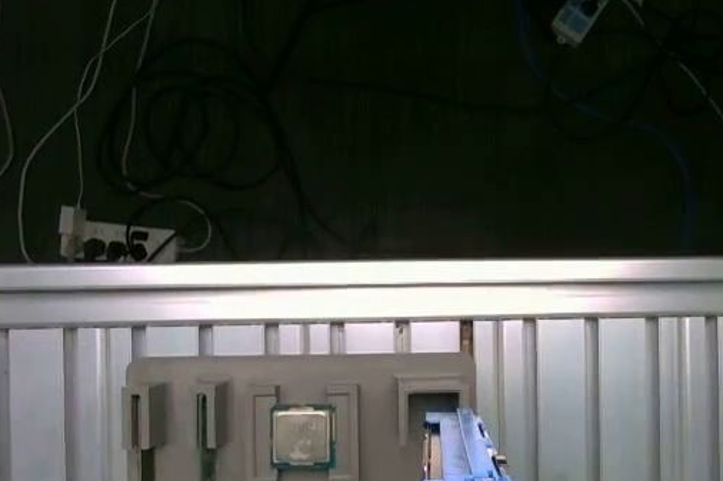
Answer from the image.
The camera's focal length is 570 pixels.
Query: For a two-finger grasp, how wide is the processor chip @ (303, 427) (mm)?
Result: Approximately 35mm.
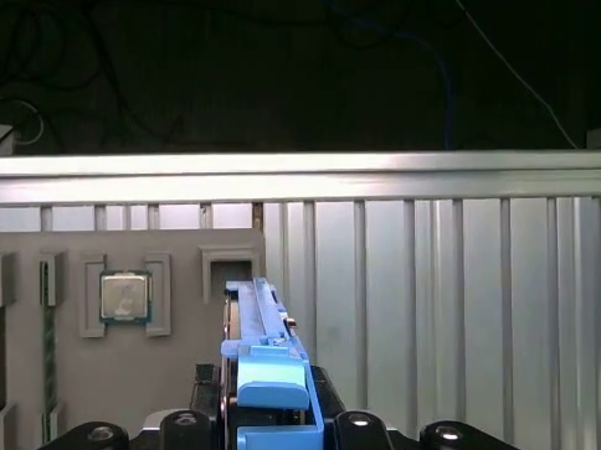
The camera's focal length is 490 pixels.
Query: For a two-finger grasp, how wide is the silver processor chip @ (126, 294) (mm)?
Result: Approximately 34mm.
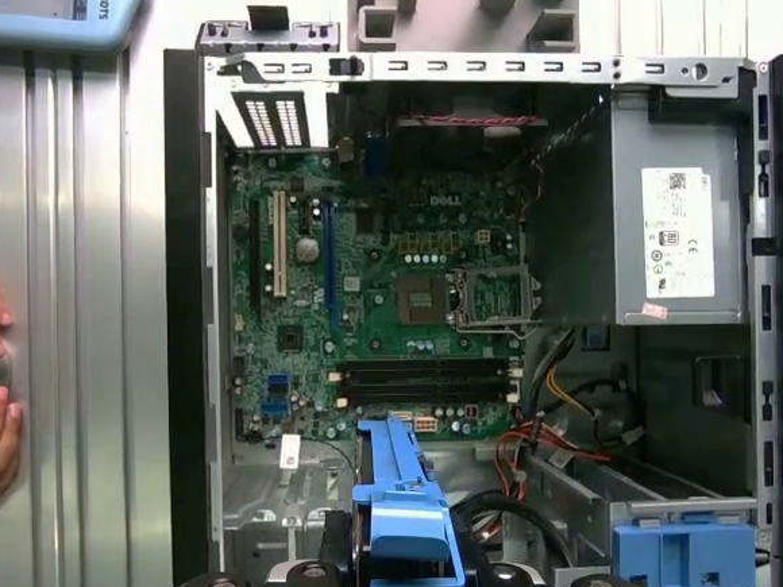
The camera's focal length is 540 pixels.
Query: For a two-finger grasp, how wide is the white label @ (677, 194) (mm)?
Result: Approximately 42mm.
